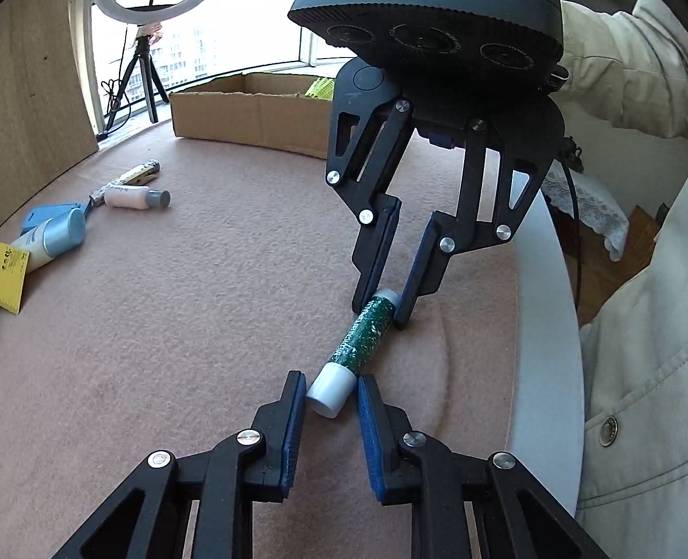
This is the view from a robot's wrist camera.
Between the open cardboard box at x=252, y=113 and the round table at x=543, y=360, how far is it? A rough figure will do. Tell me briefly.
Answer: ~33 centimeters
As seen in the photo, which lies farther from the camera: the open cardboard box at x=252, y=113 or the spot at x=483, y=310? Tell me briefly.
Answer: the open cardboard box at x=252, y=113
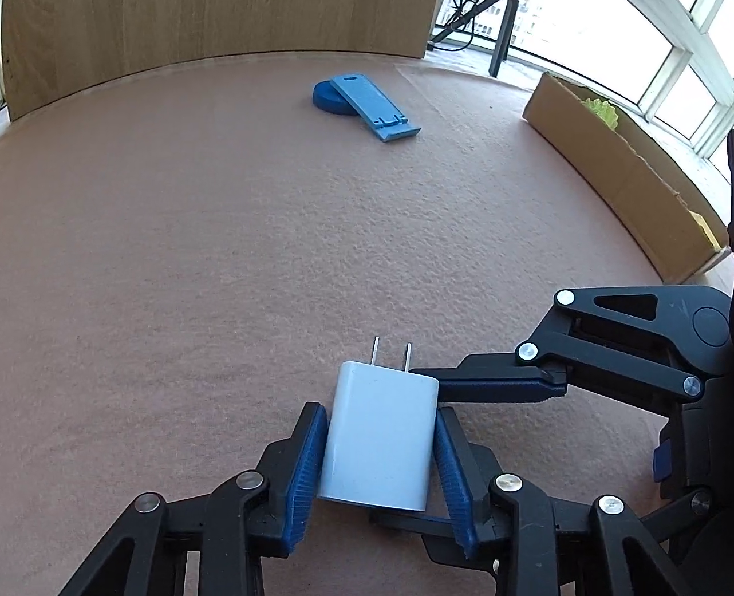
Between the spot at x=538, y=512 and the charger at x=379, y=442, how far is it? A rough figure will do. Tell me briefly.
Answer: ~5 centimeters
As seen in the photo, which lies farther from the camera: the spot at x=110, y=437 or the spot at x=474, y=50? Tell me briefly.
Answer: the spot at x=474, y=50
